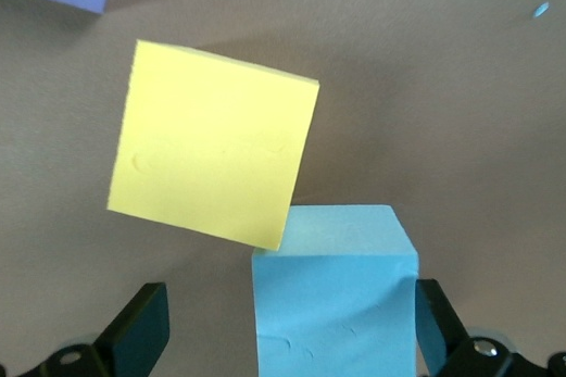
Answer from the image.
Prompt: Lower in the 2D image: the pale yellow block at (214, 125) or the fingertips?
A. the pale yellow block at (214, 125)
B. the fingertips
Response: B

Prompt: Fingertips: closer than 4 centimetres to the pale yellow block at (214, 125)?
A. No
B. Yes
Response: A

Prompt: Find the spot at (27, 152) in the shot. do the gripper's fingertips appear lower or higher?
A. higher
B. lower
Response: B

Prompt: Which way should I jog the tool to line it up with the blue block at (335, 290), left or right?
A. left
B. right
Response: B

